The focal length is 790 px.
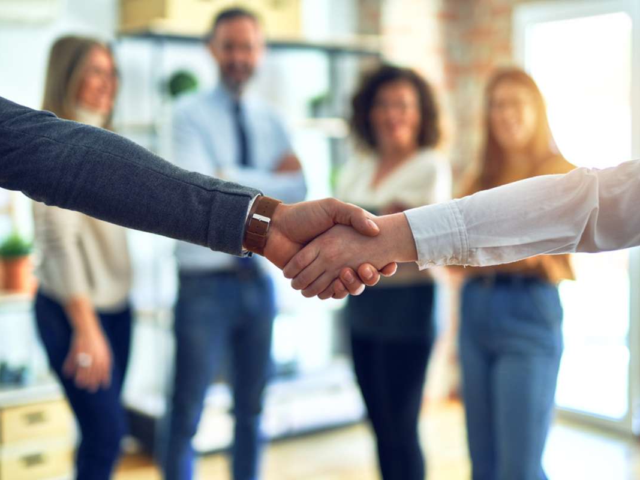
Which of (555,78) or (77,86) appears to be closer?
(77,86)

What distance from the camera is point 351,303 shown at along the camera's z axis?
242cm

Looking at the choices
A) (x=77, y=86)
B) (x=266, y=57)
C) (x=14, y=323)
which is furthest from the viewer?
(x=266, y=57)

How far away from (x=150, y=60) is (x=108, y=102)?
4.39ft

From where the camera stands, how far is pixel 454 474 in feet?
10.9

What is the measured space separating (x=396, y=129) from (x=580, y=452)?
1.93 m

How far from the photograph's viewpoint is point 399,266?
2313 mm

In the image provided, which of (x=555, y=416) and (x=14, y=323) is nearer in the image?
(x=14, y=323)

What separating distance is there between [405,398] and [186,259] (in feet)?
2.66

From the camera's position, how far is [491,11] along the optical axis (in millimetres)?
4277

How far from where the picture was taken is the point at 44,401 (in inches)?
118

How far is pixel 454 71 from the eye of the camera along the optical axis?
4.38 meters

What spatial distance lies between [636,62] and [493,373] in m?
2.17

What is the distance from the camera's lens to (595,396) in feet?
13.4

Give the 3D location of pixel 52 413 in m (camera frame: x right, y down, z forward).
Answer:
(-1.03, 0.67, 3.01)

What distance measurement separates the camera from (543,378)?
81.6 inches

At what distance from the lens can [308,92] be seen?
418cm

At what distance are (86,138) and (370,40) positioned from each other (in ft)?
9.86

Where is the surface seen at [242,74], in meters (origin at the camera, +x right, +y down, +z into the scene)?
(-0.26, -0.56, 2.64)

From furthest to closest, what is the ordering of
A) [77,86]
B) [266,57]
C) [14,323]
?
[266,57] → [14,323] → [77,86]

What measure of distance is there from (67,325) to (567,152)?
2.89m

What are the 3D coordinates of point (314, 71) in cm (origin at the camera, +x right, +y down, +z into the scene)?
(-3, -89, 418)

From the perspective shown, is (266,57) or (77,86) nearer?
(77,86)
